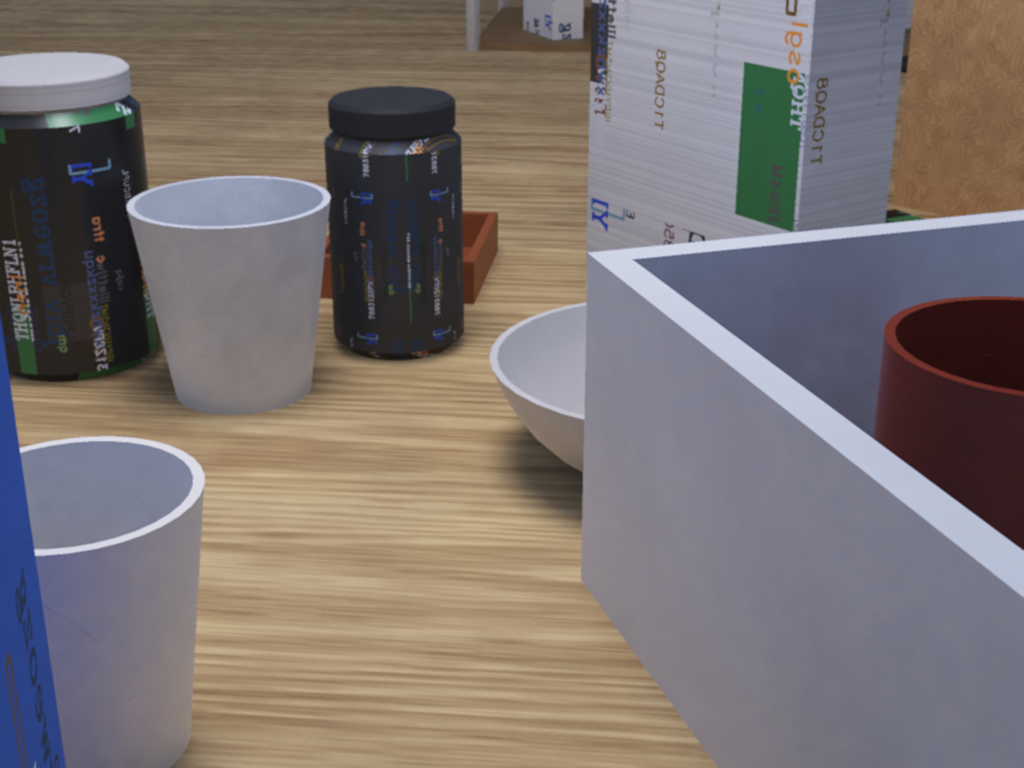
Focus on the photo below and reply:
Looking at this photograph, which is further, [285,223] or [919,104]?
[919,104]

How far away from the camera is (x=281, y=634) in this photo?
0.470m

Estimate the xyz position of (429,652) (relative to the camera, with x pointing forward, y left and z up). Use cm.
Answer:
(46.0, 2.7, -8.7)

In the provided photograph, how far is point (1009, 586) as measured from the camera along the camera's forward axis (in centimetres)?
26.4

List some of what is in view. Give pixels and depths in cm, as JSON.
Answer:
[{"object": "cup", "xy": [235, 286], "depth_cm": 60.5}]

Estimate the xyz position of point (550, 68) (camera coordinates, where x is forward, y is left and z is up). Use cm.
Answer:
(145.0, -3.9, 32.0)

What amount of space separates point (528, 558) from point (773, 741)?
0.163 m

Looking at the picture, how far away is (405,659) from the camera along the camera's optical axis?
0.456 metres

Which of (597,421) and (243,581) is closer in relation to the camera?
(597,421)

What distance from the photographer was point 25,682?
0.933 ft

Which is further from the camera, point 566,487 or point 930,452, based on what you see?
point 566,487

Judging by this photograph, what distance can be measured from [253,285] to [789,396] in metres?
0.318

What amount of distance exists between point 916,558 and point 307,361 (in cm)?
40.0

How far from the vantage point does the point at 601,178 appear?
2.493ft

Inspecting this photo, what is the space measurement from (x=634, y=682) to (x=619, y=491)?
0.060 m

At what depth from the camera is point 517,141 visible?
114.3 cm

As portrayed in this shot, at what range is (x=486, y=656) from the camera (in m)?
0.458

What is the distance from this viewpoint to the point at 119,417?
0.635 metres
